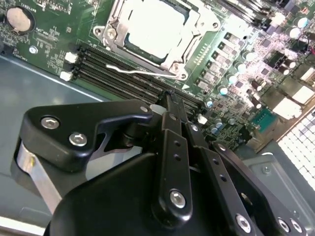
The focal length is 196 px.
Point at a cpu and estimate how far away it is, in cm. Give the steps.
Pixel: (155, 27)
Opposite edges: (131, 15), (180, 39)
Span in pixels = √((180 − 131)² + (39 − 15)²) = 55 px
True span ≈ 4.9 cm
Distance = focal length × true span ÷ span in pixels = 196 × 4.9 ÷ 55 = 17.5 cm
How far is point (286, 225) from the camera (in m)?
0.079
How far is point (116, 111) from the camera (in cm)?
10.1
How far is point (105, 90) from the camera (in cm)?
21.5
